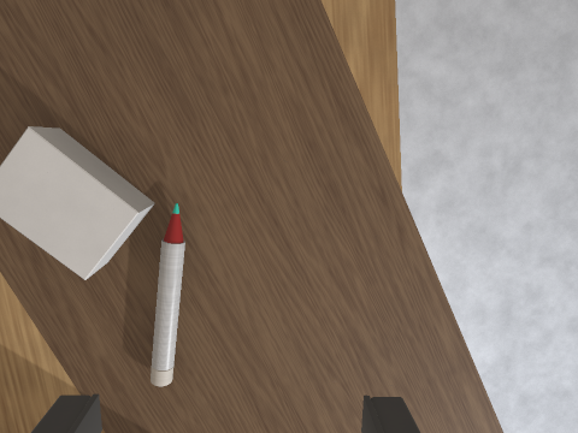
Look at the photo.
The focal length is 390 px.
In the photo, the box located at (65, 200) is found to the left of the gripper.
The left/right gap between the gripper fingers and pixel (213, 264) measures 0.030 m to the left.
To line up with the marker, the gripper must shift left.
Compared with the jaws, pixel (118, 421) is off to the left.
Distance from the fingertips to pixel (271, 298): 0.189 m.
